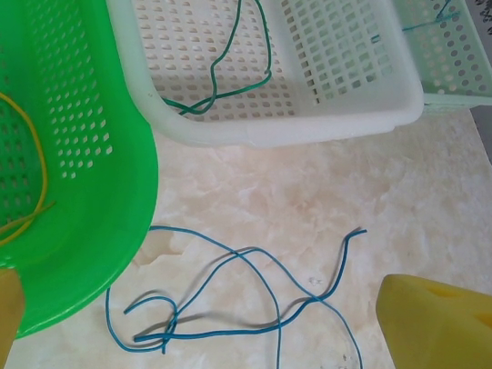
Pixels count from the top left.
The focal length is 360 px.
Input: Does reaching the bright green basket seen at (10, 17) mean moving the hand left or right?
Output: Hmm, left.
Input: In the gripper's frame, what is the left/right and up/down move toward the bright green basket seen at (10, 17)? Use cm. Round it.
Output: To line the gripper up with the bright green basket seen at (10, 17) in its own frame, it should move 14 cm left and 5 cm up.
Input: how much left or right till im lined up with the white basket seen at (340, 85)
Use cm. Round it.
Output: For the white basket seen at (340, 85): 14 cm right.
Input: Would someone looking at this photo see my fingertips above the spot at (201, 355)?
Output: Yes.
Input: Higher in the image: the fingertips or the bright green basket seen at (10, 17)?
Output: The bright green basket seen at (10, 17) is higher in the image.
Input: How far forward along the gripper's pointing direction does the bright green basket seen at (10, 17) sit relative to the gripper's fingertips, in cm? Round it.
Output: Around 20 cm forward.
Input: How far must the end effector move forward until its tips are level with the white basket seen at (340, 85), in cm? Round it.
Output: Approximately 27 cm.
